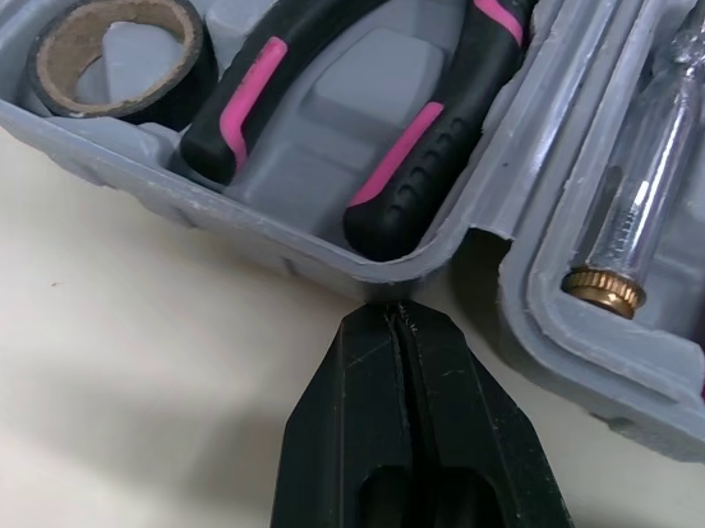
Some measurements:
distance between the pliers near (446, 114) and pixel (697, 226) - 2 in
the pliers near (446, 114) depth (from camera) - 4 in
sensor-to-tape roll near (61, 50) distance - 5 in
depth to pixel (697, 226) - 4 in
